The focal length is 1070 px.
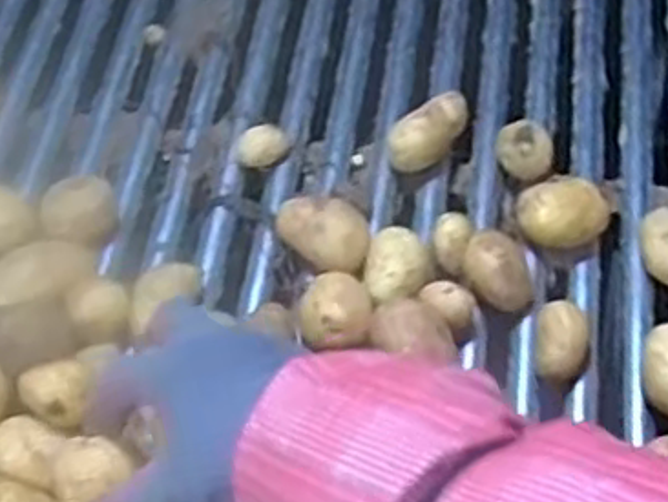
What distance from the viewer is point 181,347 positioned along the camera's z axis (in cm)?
43.8

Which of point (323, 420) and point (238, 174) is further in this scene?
point (238, 174)

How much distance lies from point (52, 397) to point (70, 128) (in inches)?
8.60

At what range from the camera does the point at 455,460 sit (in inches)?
14.40

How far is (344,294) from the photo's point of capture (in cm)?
57.9

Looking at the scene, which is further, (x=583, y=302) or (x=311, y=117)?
(x=311, y=117)

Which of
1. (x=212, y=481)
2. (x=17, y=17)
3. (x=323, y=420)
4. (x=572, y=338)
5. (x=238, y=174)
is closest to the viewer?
(x=323, y=420)

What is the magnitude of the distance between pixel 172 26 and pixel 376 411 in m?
0.429

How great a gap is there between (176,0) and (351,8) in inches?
4.78

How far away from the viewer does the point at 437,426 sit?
37.2cm

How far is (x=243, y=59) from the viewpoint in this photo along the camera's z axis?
71.4 centimetres

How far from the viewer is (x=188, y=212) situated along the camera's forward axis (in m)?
0.646

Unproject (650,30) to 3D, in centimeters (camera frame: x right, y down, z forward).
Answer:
(21.1, -14.7, 73.5)

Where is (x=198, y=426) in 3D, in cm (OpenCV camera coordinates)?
(-5.5, 7.1, 43.2)

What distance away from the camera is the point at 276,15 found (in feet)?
2.412

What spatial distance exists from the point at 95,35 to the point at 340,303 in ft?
0.929

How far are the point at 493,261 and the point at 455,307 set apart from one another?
35 mm

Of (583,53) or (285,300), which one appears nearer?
(285,300)

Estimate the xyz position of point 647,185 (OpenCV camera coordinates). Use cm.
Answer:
(19.0, -4.0, 66.4)

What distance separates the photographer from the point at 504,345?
0.614 m

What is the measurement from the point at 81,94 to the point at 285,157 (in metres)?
0.145

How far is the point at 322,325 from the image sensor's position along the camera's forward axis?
56.6 centimetres

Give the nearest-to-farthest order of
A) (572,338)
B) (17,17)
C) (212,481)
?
1. (212,481)
2. (572,338)
3. (17,17)
